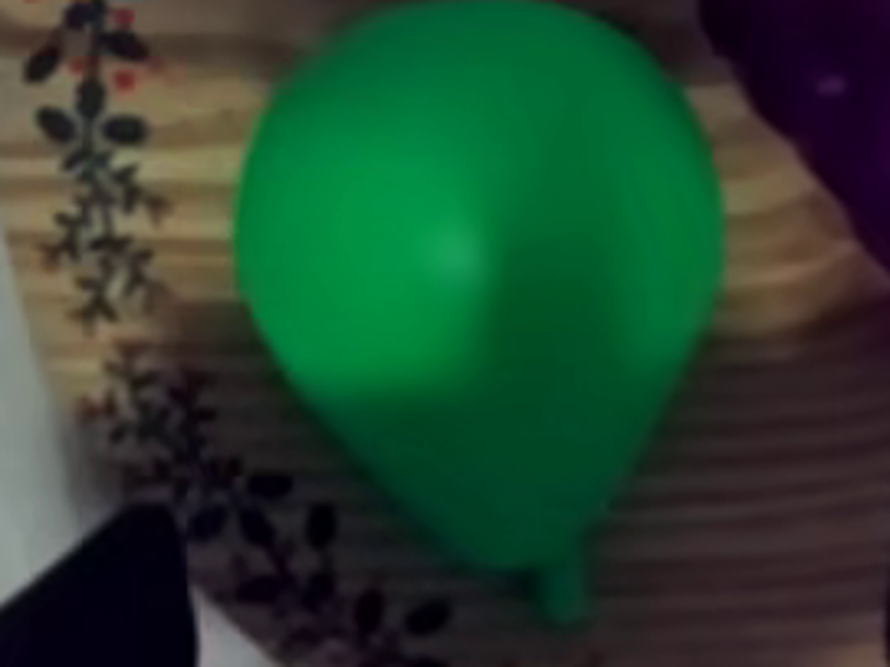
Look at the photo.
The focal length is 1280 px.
estimated width of the pear seen at <487, 277>:
6.0 cm.
